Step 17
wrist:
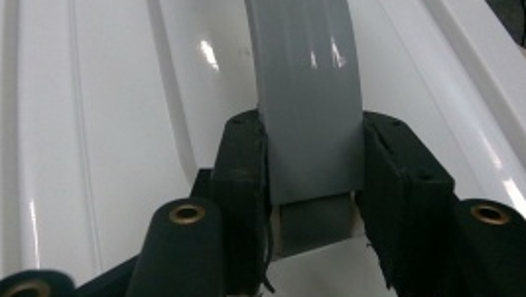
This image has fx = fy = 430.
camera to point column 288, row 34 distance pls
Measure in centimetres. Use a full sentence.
The range from the camera to point column 288, row 34 is 9.6 cm.
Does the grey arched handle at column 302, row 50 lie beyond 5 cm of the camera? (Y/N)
Y
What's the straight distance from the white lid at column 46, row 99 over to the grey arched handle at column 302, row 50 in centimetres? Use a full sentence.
The white lid at column 46, row 99 and the grey arched handle at column 302, row 50 sit about 14.6 cm from each other.
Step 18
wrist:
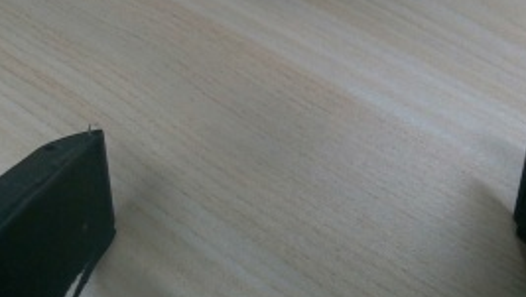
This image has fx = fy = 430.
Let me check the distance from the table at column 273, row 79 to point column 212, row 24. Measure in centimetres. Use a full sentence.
The distance of the table at column 273, row 79 from point column 212, row 24 is about 2.6 cm.
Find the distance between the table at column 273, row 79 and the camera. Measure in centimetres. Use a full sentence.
The depth at the table at column 273, row 79 is 11.4 cm.
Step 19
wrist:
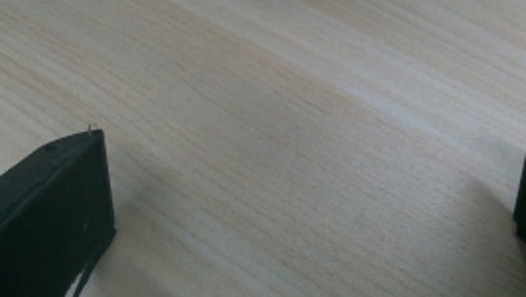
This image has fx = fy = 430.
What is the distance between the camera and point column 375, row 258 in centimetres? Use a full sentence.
Measured from the camera, point column 375, row 258 is 9.5 cm away.
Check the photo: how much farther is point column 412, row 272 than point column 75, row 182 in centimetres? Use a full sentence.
Point column 412, row 272 is farther from the camera than point column 75, row 182 by 2.3 cm.
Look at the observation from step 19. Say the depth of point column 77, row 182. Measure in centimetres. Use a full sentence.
From the lens, point column 77, row 182 is about 7.2 cm away.
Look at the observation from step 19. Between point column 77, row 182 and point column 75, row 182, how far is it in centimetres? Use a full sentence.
From point column 75, row 182 to point column 77, row 182 it is 0.1 cm.
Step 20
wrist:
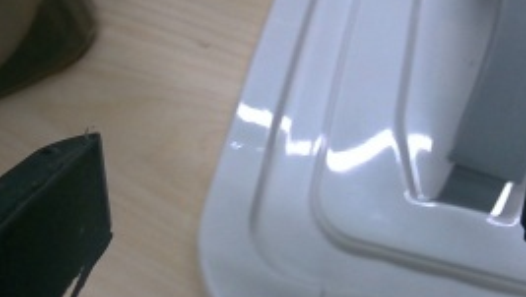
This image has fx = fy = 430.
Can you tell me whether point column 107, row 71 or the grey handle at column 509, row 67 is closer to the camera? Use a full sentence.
Comparing point column 107, row 71 and the grey handle at column 509, row 67, the smaller distance from the camera belongs to the grey handle at column 509, row 67.
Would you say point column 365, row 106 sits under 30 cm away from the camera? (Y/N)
Y
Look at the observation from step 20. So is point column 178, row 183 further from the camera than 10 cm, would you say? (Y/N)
Y
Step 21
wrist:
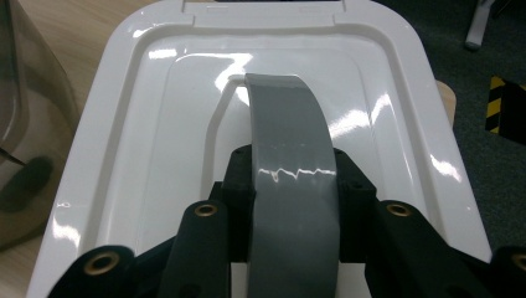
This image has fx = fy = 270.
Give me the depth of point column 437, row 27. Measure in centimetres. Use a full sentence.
The distance from the camera to point column 437, row 27 is 143.8 cm.
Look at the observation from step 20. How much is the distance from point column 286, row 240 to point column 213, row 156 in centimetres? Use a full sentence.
The vector from point column 286, row 240 to point column 213, row 156 has a length of 4.4 cm.
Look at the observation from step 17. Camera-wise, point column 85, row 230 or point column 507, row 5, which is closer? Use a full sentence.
From the camera's viewpoint, the closer of point column 85, row 230 and point column 507, row 5 is point column 85, row 230.
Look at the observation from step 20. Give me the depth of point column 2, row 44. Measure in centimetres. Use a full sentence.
Point column 2, row 44 lies at roughly 16.7 cm from the camera.
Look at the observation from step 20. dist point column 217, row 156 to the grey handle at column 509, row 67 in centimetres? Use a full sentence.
A straight line from point column 217, row 156 to the grey handle at column 509, row 67 would be 10.7 cm long.
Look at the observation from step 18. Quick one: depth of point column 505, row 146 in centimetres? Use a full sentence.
The z-distance from the camera to point column 505, row 146 is 10.5 cm.
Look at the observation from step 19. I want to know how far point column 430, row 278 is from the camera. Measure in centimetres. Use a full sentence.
The depth at point column 430, row 278 is 9.3 cm.
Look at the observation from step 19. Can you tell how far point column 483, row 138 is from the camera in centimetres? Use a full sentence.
The camera is separated from point column 483, row 138 by 10.6 cm.
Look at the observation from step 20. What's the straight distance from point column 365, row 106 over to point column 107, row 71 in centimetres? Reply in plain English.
Straight-line distance, point column 365, row 106 to point column 107, row 71: 11.5 cm.
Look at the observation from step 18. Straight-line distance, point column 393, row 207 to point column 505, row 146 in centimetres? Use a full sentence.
In the real scene, point column 393, row 207 and point column 505, row 146 are separated by 3.4 cm, point to point.
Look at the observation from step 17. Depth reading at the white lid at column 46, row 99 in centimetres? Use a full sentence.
Relative to the camera, the white lid at column 46, row 99 sits at a depth of 19.5 cm.
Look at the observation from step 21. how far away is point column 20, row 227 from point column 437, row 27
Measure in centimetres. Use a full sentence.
The Euclidean distance from point column 437, row 27 to point column 20, row 227 measures 181.7 cm.
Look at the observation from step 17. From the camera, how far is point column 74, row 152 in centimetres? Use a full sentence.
Seen from the camera, point column 74, row 152 lies at a depth of 18.6 cm.
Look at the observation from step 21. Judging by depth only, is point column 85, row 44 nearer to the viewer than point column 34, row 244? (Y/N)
N
